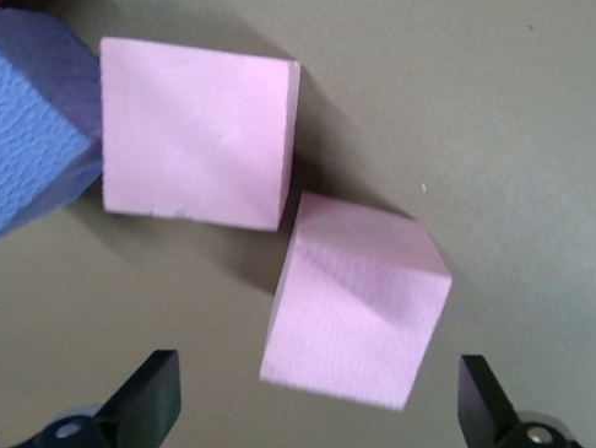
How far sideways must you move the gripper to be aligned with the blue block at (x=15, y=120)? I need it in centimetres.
Left by 10.1 centimetres
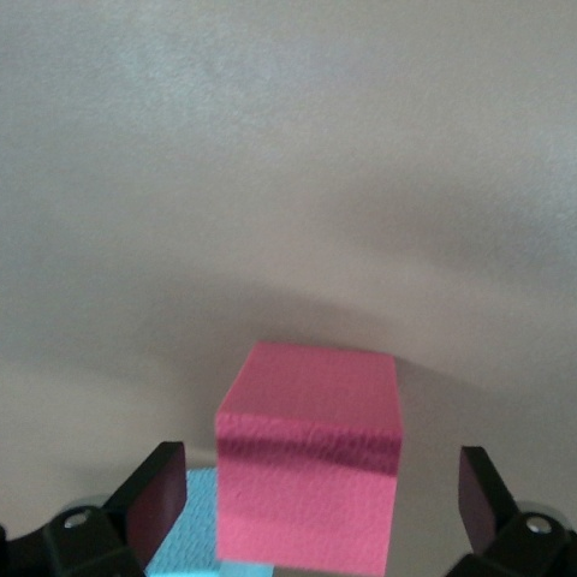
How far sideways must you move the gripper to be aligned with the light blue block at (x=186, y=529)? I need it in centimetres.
Left by 5.6 centimetres
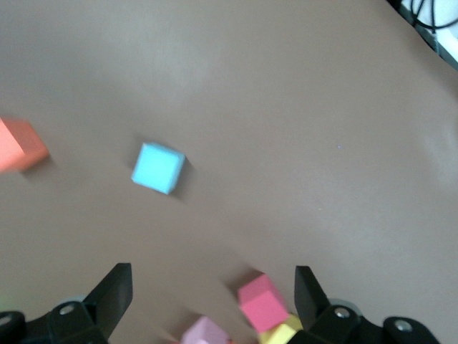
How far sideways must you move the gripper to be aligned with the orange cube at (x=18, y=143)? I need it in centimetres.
Left by 32.5 centimetres
